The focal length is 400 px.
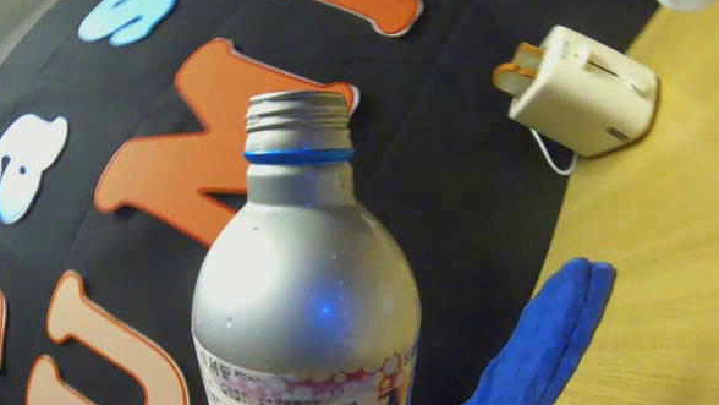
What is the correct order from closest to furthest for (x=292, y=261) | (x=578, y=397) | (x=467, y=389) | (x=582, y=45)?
(x=292, y=261) → (x=578, y=397) → (x=582, y=45) → (x=467, y=389)

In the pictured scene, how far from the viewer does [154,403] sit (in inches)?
16.67

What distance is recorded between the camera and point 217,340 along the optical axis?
0.269 ft

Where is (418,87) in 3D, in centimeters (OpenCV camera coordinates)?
(9.3, -20.0, 57.2)

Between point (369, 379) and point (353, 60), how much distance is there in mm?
583

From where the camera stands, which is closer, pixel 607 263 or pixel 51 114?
pixel 607 263

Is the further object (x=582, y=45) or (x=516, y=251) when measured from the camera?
(x=516, y=251)

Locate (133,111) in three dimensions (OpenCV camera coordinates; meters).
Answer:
(-0.385, -0.199, 0.594)

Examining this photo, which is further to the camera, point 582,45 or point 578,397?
point 582,45

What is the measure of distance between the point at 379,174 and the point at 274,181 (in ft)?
1.578

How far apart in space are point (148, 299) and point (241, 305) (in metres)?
0.497

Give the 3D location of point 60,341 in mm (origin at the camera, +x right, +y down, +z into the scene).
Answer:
(-474, 235, 451)

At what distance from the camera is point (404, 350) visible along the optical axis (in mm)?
90

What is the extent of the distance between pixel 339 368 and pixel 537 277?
572 millimetres

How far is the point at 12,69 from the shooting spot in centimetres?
65.9

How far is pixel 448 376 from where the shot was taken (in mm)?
500

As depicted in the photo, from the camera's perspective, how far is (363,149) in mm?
573

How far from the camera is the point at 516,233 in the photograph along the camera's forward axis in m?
0.574

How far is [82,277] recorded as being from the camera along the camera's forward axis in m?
0.483

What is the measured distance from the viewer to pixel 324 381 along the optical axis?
3.07 inches

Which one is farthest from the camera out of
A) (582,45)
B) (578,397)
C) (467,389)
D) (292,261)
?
(467,389)

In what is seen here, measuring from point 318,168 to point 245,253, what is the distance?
0.029m

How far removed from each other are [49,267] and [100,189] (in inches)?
7.08
